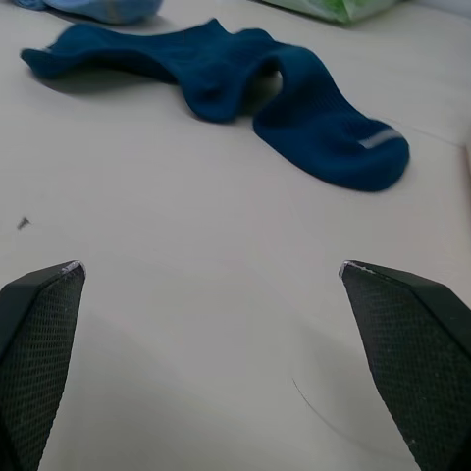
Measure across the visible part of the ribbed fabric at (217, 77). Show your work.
Physical size ≈ 23.1 cm
Edges: (73, 25), (407, 147)
Apparent size = √((407 - 73)² + (147 - 25)²) = 356 px
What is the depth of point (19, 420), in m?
0.06
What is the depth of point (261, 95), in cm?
25.3
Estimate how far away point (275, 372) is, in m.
0.12
